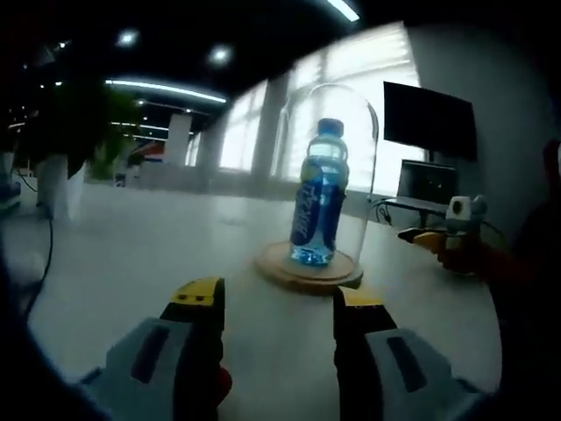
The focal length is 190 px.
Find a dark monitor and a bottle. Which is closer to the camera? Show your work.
Dark monitor: pixel (435, 122), depth ≈ 71.2 cm
Bottle: pixel (324, 175), depth ≈ 23.7 cm
Compare the depths: 23.7 < 71.2
Answer: bottle
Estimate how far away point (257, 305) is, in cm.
16.6
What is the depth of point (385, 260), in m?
0.342
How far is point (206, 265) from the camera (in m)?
0.231
